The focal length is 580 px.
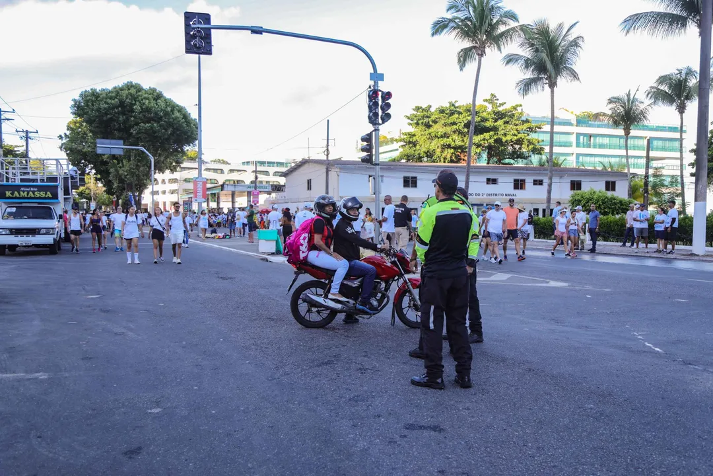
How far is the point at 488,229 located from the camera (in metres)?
15.6

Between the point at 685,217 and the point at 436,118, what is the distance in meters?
33.8

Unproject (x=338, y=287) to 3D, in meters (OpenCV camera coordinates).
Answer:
(-0.22, 0.60, 6.92)

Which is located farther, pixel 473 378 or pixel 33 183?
pixel 33 183

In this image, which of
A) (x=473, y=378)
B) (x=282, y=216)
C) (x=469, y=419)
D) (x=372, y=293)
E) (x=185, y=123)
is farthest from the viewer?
(x=185, y=123)

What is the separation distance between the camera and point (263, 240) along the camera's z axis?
20.4 m

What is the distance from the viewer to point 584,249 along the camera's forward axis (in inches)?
869

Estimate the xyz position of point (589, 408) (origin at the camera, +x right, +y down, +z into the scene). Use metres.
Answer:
(1.76, 1.28, 4.34)

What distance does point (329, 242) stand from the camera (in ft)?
23.1

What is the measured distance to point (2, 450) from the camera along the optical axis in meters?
3.59

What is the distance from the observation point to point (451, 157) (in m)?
56.5

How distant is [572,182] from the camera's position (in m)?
55.2

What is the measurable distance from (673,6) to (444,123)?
118 feet

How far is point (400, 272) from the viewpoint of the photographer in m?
6.98

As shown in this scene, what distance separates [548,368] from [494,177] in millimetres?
49846

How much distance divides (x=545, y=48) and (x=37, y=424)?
3615cm

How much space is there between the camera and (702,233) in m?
18.5

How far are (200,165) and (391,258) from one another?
89.0ft

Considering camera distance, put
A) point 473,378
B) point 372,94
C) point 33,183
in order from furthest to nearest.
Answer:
point 33,183
point 372,94
point 473,378

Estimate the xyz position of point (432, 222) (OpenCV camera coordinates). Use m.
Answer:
(0.64, -0.13, 4.87)

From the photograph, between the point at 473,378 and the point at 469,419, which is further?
the point at 473,378

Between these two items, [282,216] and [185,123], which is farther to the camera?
[185,123]

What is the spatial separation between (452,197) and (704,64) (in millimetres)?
17955
